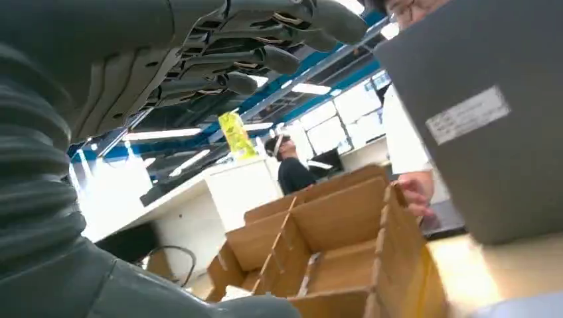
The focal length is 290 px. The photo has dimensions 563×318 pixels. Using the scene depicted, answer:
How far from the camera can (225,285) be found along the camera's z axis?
311 mm

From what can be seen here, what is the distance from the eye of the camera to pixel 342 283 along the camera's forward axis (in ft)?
0.78

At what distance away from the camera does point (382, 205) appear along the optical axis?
0.25m

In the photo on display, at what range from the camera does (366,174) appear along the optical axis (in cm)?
27.1

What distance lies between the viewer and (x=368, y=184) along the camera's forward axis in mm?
247

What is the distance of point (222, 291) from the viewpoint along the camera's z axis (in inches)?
12.15
